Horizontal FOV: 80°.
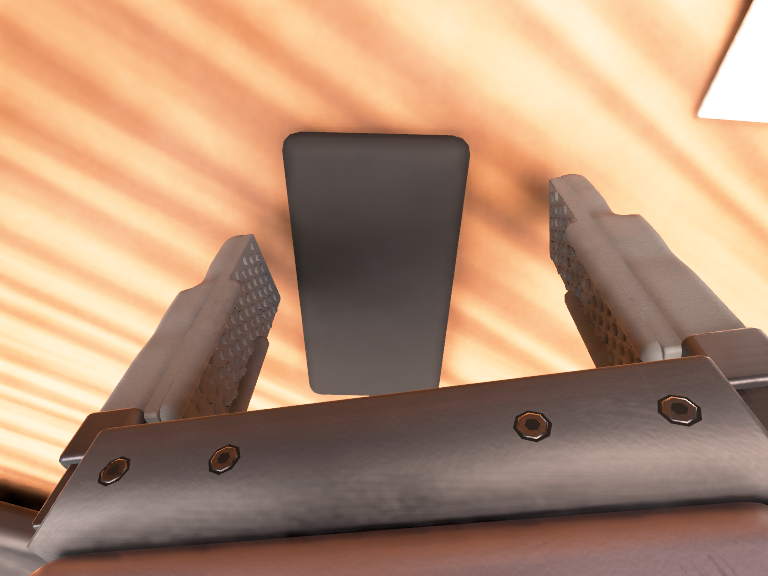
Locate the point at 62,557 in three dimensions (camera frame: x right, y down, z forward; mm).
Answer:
(-43, 36, 61)

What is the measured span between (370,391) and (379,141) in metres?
0.112

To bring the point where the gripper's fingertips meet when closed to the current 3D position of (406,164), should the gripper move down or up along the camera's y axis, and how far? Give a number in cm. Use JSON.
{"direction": "up", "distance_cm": 2.3}

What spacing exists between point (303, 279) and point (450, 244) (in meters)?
0.055

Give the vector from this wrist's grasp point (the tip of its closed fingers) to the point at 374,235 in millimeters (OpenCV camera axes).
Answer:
(-9, -3, 4)

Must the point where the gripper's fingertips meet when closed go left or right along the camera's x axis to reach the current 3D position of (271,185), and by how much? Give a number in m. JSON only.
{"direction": "left", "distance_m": 0.045}

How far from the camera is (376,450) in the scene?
6.1 cm

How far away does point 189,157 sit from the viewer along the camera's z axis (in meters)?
0.154

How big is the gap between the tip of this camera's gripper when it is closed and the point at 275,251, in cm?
5.3

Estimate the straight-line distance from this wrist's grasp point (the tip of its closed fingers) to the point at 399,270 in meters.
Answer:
0.015

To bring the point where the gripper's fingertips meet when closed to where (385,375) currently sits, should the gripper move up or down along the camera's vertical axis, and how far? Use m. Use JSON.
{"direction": "down", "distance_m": 0.053}

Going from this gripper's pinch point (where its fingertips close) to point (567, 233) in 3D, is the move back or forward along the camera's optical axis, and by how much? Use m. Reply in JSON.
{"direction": "back", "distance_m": 0.037}

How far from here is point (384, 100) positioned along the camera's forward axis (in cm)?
14.2

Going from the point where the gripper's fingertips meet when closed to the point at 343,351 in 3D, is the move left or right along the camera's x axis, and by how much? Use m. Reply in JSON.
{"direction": "left", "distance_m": 0.023}

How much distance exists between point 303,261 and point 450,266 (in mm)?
53

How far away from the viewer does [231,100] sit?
0.143m

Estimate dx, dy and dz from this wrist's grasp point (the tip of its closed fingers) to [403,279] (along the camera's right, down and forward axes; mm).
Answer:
(1, 12, 15)

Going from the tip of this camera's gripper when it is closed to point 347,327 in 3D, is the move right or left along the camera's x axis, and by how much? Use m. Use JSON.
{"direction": "left", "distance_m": 0.021}

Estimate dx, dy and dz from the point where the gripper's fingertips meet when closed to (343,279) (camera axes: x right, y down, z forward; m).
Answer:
(-0.021, 0.012, 0.015)

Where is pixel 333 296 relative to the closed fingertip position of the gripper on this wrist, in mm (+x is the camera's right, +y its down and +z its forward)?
(-25, 18, 20)
